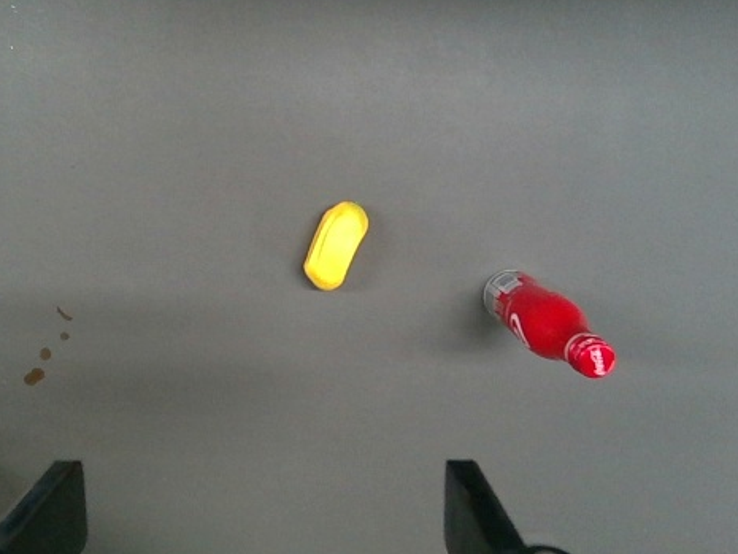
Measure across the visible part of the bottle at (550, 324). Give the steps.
Actual size ≈ 5.0 cm
Endpoints: (533, 351), (567, 300)
Size in pixels = √((567 − 533)² + (351 − 300)²) = 61 px
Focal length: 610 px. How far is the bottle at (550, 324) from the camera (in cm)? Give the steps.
Depth = focal length × actual size / size in pixels = 610 × 5.0 / 61 = 50.0 cm
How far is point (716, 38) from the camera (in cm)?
56.1
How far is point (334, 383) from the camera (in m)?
0.615
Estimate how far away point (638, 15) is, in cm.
55.6
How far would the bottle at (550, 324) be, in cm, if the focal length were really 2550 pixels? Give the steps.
Depth = focal length × actual size / size in pixels = 2550 × 5.0 / 61 = 209.0 cm
